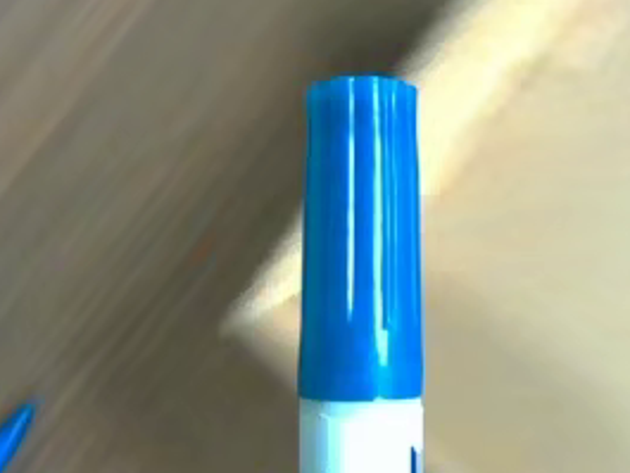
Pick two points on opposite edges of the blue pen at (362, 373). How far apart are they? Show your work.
True size ~ 1.4 cm
Endpoints: (300, 373), (421, 373)
Size in the image = 421 - 300 = 121 px
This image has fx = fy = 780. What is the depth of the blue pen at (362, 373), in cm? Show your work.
Depth = focal length * true size / size in the image = 780 * 1.4 / 121 = 9.0 cm
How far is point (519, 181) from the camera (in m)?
0.23
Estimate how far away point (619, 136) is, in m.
0.22
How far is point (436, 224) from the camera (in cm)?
23.5
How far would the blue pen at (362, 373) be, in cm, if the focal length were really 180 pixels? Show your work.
Depth = focal length * true size / size in the image = 180 * 1.4 / 121 = 2.1 cm
